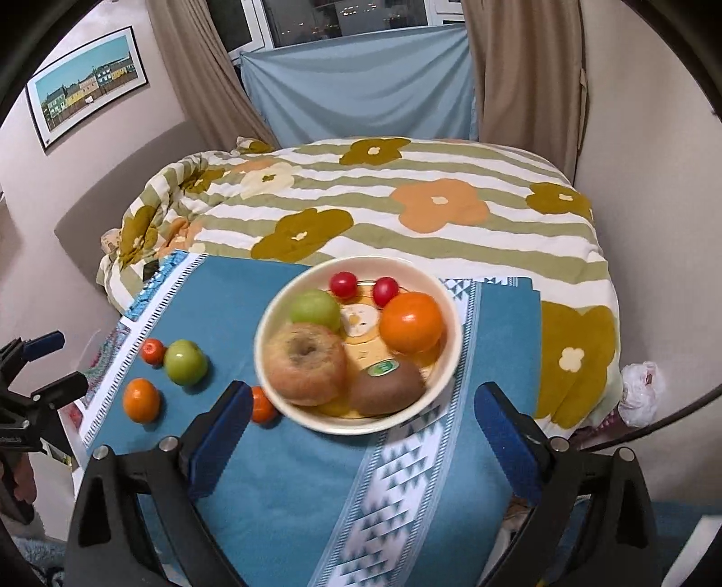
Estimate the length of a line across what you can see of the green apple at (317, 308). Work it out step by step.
Actual size ≈ 5.2 cm
Opposite edges: (291, 302), (341, 315)
Size in pixels = sqrt((341 - 291)^2 + (315 - 302)^2) = 52 px
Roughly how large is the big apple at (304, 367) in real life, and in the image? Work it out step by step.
Actual size ≈ 6.8 cm
Opposite edges: (302, 405), (307, 323)
Size in pixels = sqrt((307 - 302)^2 + (405 - 323)^2) = 82 px
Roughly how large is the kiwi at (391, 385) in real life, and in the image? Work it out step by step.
Actual size ≈ 6.3 cm
Opposite edges: (349, 405), (419, 373)
Size in pixels = sqrt((419 - 349)^2 + (405 - 373)^2) = 77 px
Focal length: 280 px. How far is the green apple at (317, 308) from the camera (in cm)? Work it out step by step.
Distance = focal length * actual size / size in pixels = 280 * 5.2 / 52 = 28.0 cm
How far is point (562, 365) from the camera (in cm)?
38.8
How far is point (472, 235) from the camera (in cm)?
63.7
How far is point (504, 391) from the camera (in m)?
0.221
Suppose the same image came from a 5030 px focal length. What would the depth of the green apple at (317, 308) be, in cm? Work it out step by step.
Distance = focal length * actual size / size in pixels = 5030 * 5.2 / 52 = 503.0 cm
